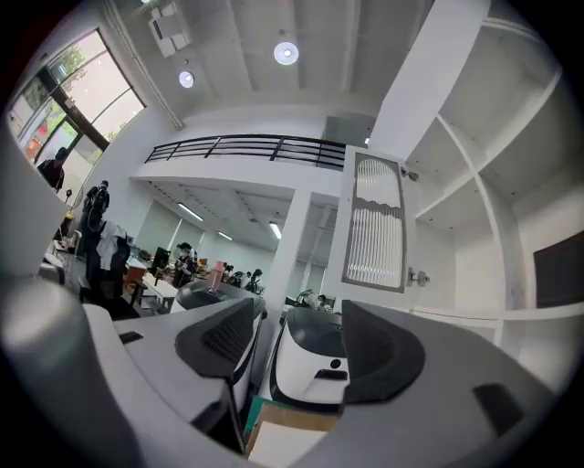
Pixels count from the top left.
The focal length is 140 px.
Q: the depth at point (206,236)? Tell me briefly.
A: The distance from the camera to point (206,236) is 623 cm.
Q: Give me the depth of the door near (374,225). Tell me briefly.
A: The door near (374,225) has a depth from the camera of 43 cm.
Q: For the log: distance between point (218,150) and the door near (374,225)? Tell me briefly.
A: The estimated distance from the door near (374,225) to point (218,150) is 331 cm.
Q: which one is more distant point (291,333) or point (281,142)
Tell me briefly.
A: Of point (291,333) and point (281,142), the camera is farther from point (281,142).
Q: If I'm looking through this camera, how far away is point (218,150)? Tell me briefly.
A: Point (218,150) appears at a camera distance of 250 cm.
